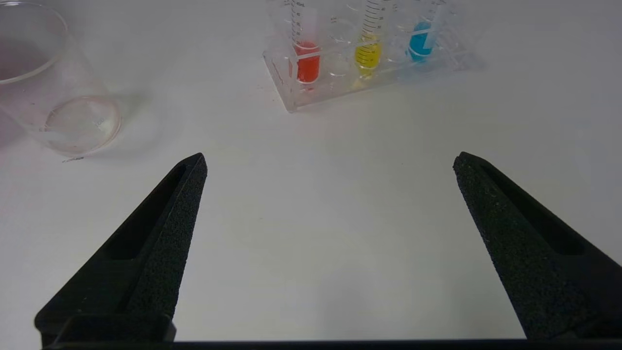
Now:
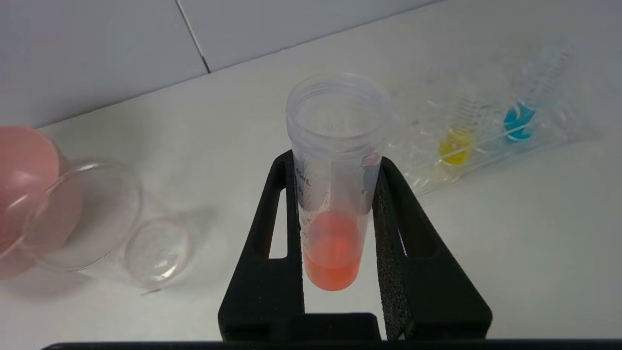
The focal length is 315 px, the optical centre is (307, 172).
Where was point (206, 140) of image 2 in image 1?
[138, 33]
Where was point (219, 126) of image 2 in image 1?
[152, 22]
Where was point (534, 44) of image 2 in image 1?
out of view
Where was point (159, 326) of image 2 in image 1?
[83, 189]
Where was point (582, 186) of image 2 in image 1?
[464, 96]
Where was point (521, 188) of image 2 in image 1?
[419, 94]
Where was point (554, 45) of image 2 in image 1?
out of view
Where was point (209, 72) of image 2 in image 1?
out of view
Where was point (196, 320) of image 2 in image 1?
[122, 184]
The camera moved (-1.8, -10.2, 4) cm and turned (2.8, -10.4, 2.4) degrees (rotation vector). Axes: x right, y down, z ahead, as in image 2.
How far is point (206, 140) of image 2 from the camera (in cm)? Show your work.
Same point in image 1: (138, 33)
Lens distortion: small
Corrected for the turn = (138, 33) rotated by (-2.8, 10.4, -2.4) degrees = (203, 66)
Shift in y = 66 - 140 = -74 px
Pixels from centre = 66 - 172 = -106 px
Depth = (focal length * move down - pixels from centre * move ahead) / shift = (315 * (-10.2) - (-106) * 4) / (-74) = (-3213 - (-424)) / (-74) = -2789 / (-74) = 37.7 cm
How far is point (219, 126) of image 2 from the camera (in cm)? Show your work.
Same point in image 1: (152, 22)
Lens distortion: small
Corrected for the turn = (152, 22) rotated by (-2.8, 10.4, -2.4) degrees = (215, 55)
Shift in y = 55 - 126 = -71 px
Pixels from centre = 55 - 172 = -117 px
Depth = (focal length * move down - pixels from centre * move ahead) / shift = (315 * (-10.2) - (-117) * 4) / (-71) = (-3213 - (-468)) / (-71) = -2745 / (-71) = 38.7 cm
